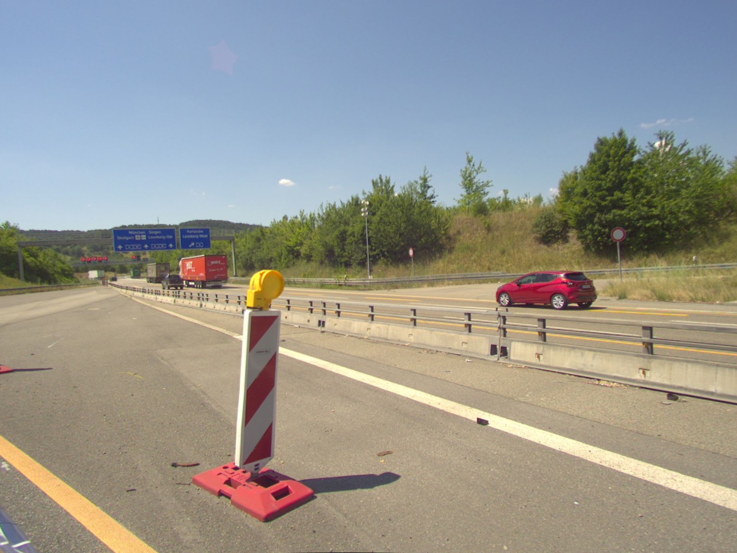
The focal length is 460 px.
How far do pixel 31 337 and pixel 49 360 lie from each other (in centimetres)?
553

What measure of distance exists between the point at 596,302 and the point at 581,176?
26.4 m

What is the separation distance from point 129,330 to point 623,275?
3251 cm

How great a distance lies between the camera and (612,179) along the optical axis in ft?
118

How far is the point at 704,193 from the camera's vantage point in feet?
107

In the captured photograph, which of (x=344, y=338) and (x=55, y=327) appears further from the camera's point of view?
(x=55, y=327)

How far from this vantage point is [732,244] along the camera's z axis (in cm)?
3203

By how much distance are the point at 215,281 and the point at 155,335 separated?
3972 cm

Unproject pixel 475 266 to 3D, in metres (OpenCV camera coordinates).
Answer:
(9.76, -0.90, 42.71)

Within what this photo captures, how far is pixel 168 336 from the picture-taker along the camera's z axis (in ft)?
42.1

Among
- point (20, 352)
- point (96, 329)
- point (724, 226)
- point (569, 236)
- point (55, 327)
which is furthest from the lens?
point (569, 236)

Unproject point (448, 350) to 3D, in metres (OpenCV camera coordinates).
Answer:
(1.50, 1.36, 8.73)

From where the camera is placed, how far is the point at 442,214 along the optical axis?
5553 centimetres

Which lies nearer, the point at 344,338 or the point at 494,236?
the point at 344,338

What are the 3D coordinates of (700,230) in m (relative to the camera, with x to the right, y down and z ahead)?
(23.27, -3.18, 33.36)

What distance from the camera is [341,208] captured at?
187 ft

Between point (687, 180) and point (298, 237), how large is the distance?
155 feet

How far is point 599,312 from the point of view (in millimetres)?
16057

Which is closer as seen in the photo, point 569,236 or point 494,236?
point 569,236

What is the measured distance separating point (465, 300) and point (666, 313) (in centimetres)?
1238

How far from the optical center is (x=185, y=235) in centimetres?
7548

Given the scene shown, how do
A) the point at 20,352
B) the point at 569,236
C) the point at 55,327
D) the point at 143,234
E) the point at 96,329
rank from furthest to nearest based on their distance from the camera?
the point at 143,234
the point at 569,236
the point at 55,327
the point at 96,329
the point at 20,352

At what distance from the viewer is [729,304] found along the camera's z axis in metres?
18.0
